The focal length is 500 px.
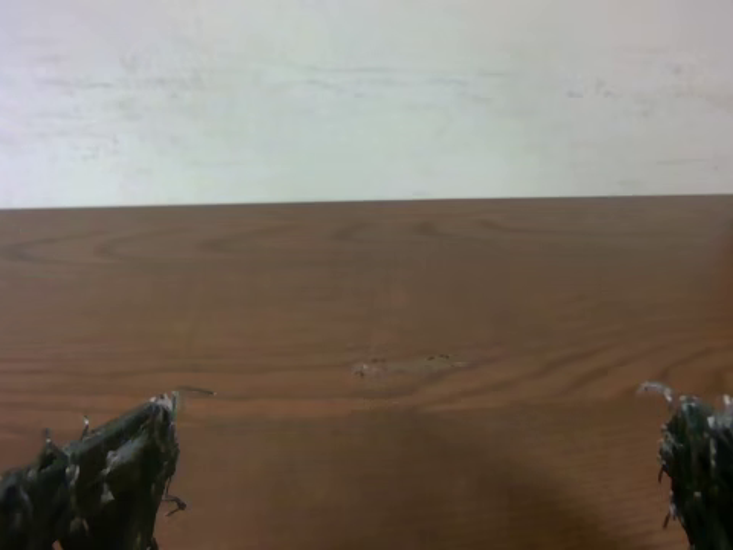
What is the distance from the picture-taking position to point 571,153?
2.009 ft

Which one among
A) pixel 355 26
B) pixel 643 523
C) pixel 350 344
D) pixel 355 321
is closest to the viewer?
pixel 643 523

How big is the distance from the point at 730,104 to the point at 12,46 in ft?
2.71

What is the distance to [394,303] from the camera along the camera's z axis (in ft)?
1.43

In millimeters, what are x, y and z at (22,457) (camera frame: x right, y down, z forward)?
(-203, 108, 309)

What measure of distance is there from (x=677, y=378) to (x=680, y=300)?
4.62 inches

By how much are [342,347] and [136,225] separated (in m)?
0.33

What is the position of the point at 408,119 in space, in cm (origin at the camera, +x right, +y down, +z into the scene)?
(5.0, -18.3, 58.4)

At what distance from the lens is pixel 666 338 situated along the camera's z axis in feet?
1.26

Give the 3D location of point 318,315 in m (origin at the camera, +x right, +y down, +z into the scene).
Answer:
(-0.040, 0.034, 0.426)

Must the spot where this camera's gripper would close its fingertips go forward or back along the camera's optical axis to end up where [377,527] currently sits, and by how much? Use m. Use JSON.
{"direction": "forward", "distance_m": 0.165}

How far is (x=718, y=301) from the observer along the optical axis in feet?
1.41

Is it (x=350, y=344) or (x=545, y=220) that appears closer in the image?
(x=350, y=344)

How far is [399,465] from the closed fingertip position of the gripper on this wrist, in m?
0.21

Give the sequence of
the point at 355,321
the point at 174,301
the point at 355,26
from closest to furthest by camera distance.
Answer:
the point at 355,321
the point at 174,301
the point at 355,26

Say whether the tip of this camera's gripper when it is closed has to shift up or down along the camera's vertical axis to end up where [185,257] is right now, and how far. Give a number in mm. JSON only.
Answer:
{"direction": "up", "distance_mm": 52}

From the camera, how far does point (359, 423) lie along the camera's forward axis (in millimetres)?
321

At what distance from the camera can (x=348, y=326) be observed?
0.41 m

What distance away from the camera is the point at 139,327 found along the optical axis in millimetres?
416

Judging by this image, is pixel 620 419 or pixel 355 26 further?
pixel 355 26

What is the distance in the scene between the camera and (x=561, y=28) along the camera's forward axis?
0.54m

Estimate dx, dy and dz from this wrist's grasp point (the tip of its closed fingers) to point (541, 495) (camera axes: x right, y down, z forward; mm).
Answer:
(90, 90, 176)

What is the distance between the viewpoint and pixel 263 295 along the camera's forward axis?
45.4cm

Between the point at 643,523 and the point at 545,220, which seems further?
the point at 545,220

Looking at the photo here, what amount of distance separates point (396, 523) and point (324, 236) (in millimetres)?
343

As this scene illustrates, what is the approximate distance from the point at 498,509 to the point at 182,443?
0.632 ft

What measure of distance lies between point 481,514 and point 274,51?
1.612ft
